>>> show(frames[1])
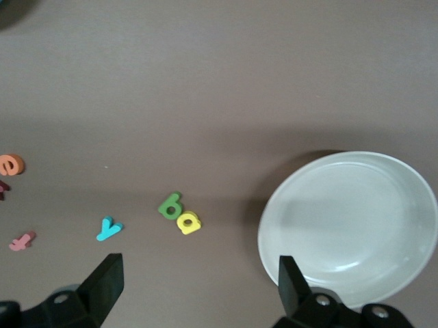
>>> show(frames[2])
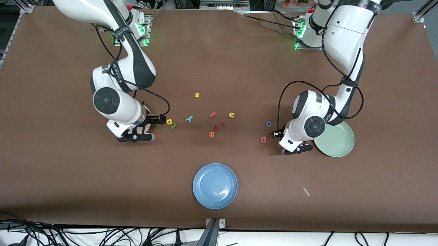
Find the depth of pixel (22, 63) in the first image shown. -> 284 millimeters.
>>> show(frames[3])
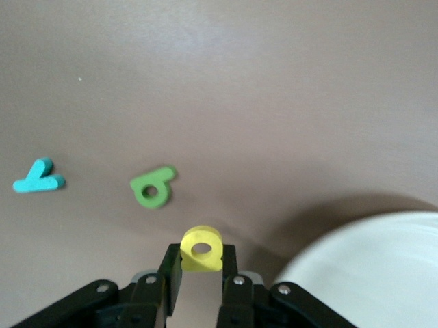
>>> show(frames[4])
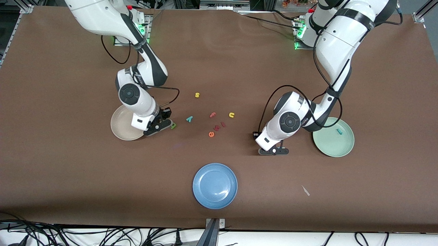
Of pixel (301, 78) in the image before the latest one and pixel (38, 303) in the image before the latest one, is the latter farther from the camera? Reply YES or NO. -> YES.
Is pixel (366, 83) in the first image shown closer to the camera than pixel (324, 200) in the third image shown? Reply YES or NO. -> NO.
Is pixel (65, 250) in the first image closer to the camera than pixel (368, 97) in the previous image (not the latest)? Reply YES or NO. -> NO.
